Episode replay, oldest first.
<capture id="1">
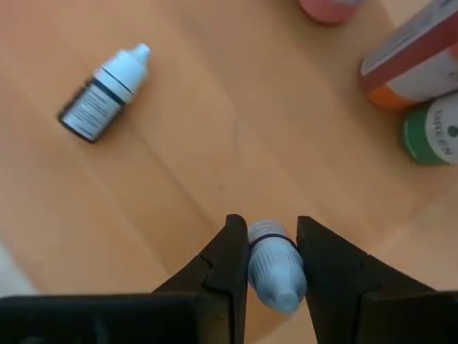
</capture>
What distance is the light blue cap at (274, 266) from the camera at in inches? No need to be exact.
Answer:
3 inches
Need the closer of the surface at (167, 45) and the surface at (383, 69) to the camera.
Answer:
The surface at (383, 69)
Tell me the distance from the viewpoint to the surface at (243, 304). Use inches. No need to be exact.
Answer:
3 inches
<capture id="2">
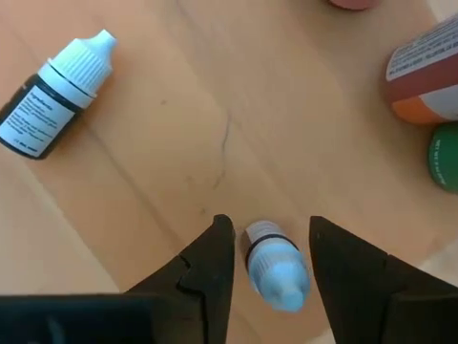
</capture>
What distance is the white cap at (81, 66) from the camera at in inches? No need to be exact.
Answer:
4 inches
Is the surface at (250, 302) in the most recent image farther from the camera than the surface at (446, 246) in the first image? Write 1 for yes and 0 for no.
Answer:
0
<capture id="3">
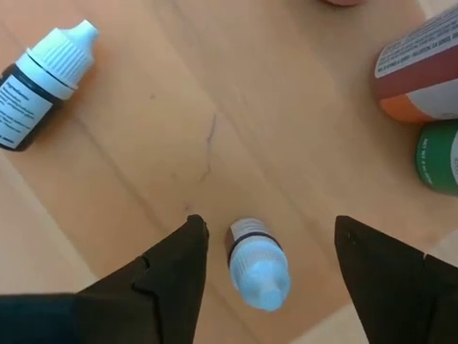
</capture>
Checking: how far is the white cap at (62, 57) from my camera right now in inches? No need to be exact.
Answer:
4 inches
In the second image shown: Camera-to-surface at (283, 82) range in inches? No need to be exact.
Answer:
5 inches
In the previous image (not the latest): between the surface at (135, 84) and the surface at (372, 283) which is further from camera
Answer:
The surface at (135, 84)
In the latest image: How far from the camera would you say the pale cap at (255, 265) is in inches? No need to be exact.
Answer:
3 inches
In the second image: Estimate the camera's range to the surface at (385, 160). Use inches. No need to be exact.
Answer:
5 inches
